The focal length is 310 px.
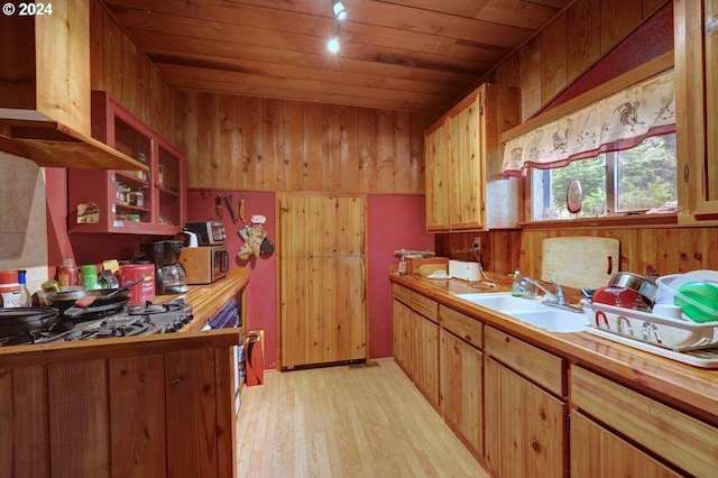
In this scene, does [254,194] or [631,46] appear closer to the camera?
[631,46]

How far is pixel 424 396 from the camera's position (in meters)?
2.51

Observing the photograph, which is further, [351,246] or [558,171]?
[351,246]

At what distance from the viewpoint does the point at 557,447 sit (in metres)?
1.20

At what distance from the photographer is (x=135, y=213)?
1903 millimetres

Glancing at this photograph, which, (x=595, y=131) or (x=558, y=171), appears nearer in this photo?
(x=595, y=131)

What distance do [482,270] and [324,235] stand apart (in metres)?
1.54

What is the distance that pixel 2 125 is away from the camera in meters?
0.98

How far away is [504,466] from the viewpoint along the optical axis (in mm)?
1518

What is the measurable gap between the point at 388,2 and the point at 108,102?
159 centimetres

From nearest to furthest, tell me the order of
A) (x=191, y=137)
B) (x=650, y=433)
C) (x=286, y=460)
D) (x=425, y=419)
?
(x=650, y=433)
(x=286, y=460)
(x=425, y=419)
(x=191, y=137)

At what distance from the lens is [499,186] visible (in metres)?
2.22

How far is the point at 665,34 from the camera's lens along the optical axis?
139 cm

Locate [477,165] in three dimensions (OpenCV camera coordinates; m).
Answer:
(0.86, -0.54, 2.26)

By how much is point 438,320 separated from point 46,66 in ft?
7.38

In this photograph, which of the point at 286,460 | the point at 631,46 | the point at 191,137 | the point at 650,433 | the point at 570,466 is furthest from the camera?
the point at 191,137

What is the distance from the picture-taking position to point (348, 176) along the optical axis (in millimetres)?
3229

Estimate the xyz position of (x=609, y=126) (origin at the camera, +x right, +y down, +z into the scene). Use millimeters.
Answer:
(1226, -552, 1514)

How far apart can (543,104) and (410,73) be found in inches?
42.8

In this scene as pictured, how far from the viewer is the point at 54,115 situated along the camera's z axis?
957mm

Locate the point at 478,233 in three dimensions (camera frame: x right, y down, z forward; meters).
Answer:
(1.07, -0.05, 2.77)

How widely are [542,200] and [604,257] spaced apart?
0.66m

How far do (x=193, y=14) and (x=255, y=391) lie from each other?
9.16 ft
